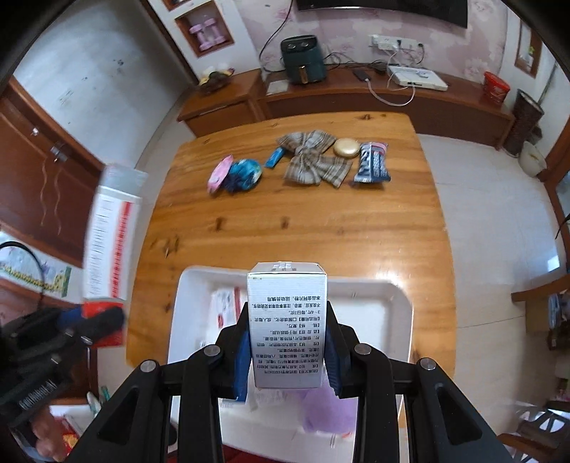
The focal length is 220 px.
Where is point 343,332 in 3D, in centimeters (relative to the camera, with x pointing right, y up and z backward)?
(2.4, -3.8, -8.9)

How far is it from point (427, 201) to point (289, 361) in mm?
341

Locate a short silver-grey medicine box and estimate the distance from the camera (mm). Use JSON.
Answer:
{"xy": [287, 321], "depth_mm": 95}

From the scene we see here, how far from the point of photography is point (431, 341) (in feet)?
0.768

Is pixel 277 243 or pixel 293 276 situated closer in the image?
pixel 293 276

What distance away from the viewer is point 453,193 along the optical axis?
0.866 metres

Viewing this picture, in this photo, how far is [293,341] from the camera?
95mm

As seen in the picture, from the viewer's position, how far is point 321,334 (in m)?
0.095

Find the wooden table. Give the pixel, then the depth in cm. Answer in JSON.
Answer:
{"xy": [321, 228], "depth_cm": 36.2}

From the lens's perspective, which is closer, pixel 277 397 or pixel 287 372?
pixel 287 372

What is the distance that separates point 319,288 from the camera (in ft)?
0.310

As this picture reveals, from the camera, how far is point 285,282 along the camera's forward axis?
0.312ft

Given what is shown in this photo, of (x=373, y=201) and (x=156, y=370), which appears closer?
(x=156, y=370)

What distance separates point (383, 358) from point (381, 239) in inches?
10.84

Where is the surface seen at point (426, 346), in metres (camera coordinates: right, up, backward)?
(0.191, -0.137, -0.234)

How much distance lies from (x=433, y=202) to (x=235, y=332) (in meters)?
0.359

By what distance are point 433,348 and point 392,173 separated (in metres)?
0.293

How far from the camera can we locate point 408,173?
1.097 feet

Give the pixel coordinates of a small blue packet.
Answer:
(274, 157)

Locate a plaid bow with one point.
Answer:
(314,160)

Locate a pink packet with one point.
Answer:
[219,175]

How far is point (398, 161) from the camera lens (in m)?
0.345

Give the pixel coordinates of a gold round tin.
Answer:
[346,147]
